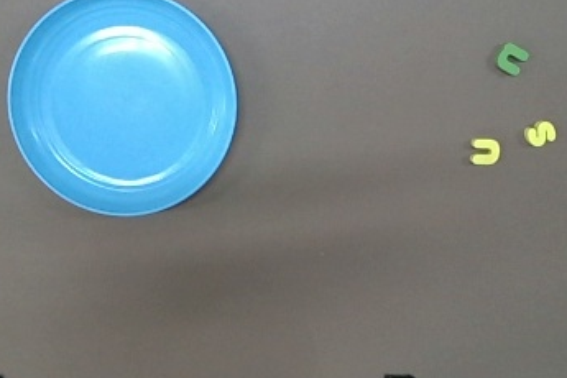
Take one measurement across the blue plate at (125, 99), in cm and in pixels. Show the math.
True span ≈ 19.9 cm
Edge pixels: (7, 102), (237, 102)
Apparent span = 237 - 7 = 230 px
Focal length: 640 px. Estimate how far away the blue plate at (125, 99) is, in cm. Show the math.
Depth = focal length · true span / apparent span = 640 · 19.9 / 230 = 55.4 cm
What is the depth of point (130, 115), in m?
0.567
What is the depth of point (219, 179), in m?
0.584
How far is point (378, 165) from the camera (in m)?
0.582
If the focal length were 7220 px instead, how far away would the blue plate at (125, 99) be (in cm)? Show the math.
Depth = focal length · true span / apparent span = 7220 · 19.9 / 230 = 624.7 cm
